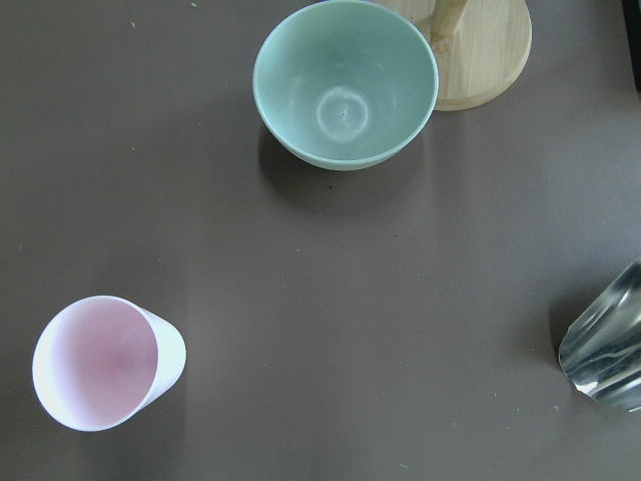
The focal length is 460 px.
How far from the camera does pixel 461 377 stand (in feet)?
1.13

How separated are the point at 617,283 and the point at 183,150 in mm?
347

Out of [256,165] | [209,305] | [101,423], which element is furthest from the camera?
[256,165]

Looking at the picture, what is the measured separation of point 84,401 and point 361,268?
0.21 meters

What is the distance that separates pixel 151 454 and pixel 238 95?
0.29 meters

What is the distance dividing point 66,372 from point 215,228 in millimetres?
144

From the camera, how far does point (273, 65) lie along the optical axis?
1.165 ft

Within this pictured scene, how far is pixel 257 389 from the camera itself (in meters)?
0.35

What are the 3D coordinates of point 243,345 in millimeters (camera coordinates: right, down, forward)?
(-59, 81, 353)

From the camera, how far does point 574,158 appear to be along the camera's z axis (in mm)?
380

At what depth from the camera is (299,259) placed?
367mm

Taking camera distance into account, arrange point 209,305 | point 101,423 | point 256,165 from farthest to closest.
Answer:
1. point 256,165
2. point 209,305
3. point 101,423

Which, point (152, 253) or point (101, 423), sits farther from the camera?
point (152, 253)

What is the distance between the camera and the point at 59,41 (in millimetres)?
416

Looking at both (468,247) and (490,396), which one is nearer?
(490,396)

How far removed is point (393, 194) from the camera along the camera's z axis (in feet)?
1.24

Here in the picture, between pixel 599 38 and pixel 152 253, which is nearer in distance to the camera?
pixel 152 253

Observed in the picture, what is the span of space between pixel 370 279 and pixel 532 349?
5.18 inches

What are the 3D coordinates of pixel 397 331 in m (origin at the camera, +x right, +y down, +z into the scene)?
(0.057, 0.070, 0.353)

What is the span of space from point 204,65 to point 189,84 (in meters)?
0.02

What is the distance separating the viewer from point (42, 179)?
0.39 meters

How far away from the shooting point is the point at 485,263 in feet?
1.19

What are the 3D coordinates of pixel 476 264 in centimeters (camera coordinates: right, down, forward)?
(12.1, 2.0, 36.3)
